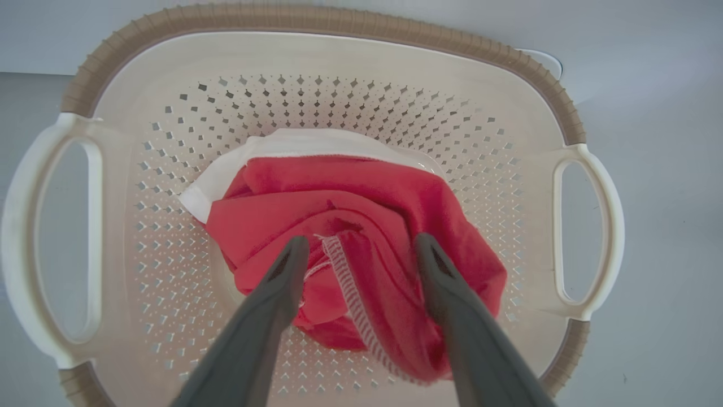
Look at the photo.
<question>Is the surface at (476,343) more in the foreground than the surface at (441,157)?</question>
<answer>Yep.</answer>
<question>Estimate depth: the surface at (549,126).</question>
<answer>Approx. 158 mm.</answer>
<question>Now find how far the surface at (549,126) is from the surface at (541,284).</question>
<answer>Approx. 94 mm.</answer>
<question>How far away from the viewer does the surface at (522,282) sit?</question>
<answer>Approx. 180 mm.</answer>
